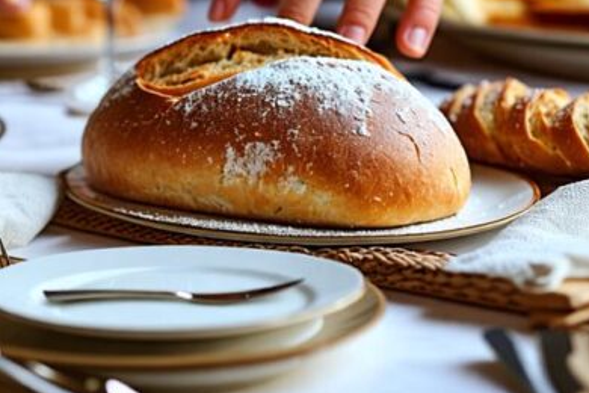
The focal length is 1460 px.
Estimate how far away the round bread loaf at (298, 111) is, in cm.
108.4
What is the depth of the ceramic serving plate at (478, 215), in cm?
106.2
